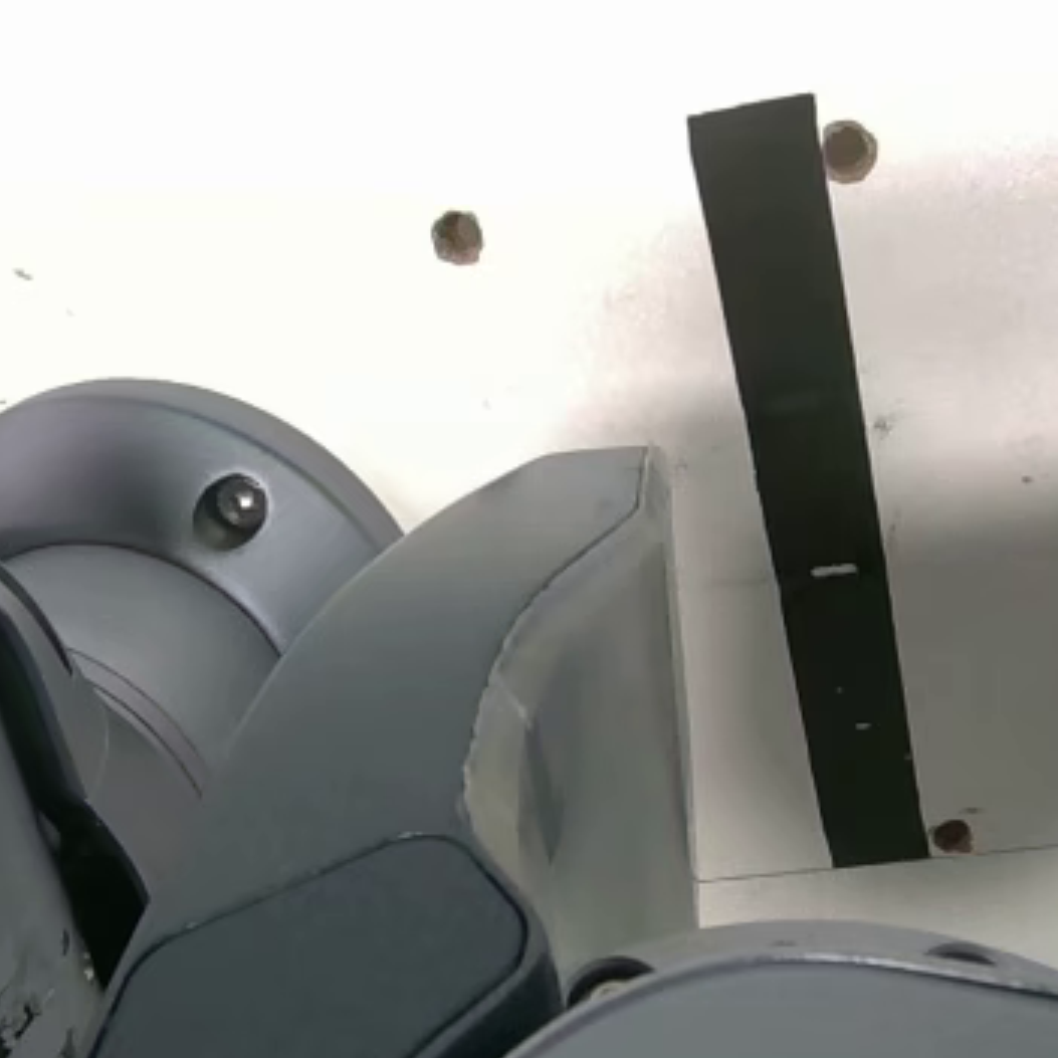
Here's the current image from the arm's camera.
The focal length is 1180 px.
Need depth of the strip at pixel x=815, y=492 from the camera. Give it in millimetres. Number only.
208
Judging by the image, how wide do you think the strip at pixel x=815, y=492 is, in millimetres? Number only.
19
